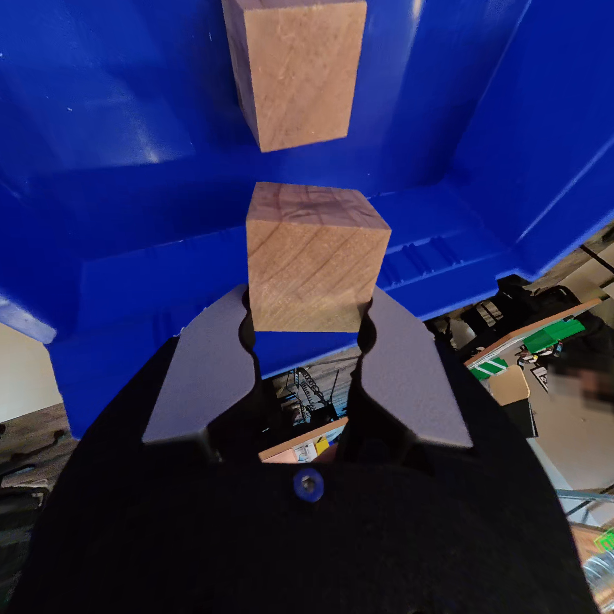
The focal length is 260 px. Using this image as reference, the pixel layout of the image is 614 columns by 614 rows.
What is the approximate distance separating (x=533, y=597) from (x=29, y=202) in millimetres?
205

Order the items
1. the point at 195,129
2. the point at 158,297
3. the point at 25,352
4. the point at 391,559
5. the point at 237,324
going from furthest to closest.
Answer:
the point at 25,352 > the point at 158,297 > the point at 195,129 > the point at 237,324 > the point at 391,559

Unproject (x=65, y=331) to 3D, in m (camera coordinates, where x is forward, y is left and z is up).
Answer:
(0.131, 0.123, -0.013)

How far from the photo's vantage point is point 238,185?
0.151m

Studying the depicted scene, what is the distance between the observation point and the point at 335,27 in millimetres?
79

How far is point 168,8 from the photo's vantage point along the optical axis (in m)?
0.091

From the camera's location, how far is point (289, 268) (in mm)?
96

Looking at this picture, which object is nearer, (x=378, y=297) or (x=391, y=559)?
(x=391, y=559)

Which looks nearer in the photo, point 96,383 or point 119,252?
point 96,383

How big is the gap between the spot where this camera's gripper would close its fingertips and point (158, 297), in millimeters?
87

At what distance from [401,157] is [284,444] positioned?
127.3 cm

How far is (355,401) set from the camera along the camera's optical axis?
0.239 ft

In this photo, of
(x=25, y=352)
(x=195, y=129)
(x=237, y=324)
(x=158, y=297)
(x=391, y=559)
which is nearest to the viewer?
(x=391, y=559)

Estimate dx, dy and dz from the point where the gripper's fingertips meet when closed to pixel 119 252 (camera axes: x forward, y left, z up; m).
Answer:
(0.014, 0.115, 0.023)

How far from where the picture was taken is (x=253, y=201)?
99 millimetres

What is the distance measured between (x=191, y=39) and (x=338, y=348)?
0.147 m

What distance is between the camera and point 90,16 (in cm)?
8.7

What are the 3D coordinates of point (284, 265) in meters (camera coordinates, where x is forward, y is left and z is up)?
(0.096, 0.008, 0.015)

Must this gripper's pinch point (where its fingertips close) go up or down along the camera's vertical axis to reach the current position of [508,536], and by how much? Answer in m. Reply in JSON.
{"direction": "down", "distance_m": 0.051}

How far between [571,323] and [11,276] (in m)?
2.439

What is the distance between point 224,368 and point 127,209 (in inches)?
4.68

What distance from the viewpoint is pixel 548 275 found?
3.431m

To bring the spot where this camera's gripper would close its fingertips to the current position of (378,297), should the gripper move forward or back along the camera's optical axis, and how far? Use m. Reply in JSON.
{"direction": "back", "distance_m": 0.030}

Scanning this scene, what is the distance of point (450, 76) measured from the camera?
146mm

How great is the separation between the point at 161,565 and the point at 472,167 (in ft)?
0.802

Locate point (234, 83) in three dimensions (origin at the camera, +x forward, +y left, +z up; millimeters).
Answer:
(114, 32, 99)

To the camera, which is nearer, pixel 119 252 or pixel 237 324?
pixel 237 324
